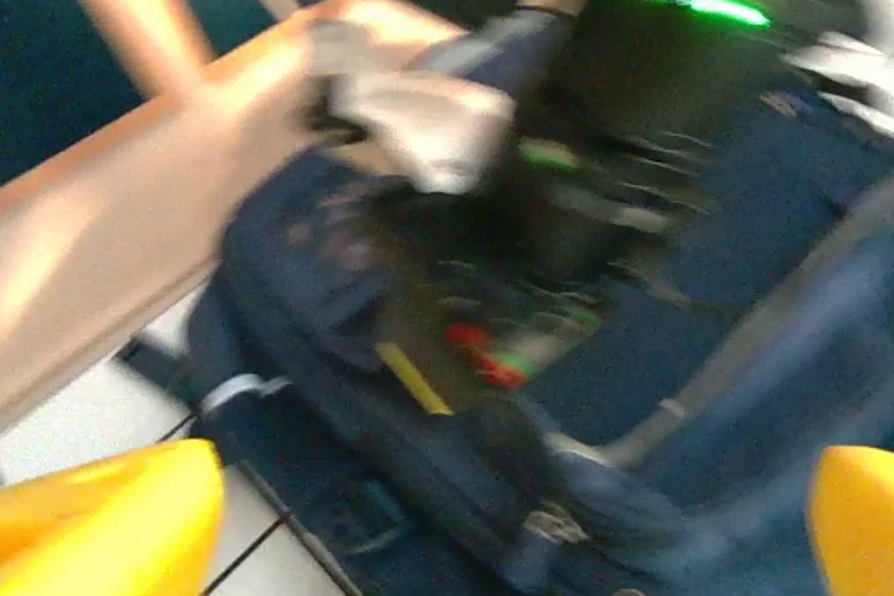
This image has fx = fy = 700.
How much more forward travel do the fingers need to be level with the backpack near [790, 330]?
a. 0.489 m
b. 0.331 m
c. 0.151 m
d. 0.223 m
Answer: c.
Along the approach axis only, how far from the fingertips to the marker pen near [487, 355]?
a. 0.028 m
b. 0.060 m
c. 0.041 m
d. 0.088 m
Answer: d.
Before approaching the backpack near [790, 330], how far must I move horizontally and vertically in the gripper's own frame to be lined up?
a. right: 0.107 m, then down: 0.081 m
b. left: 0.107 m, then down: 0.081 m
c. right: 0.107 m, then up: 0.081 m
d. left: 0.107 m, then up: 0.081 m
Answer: a.
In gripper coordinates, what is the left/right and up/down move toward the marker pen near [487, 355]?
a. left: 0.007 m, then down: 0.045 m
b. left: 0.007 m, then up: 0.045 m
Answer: a.
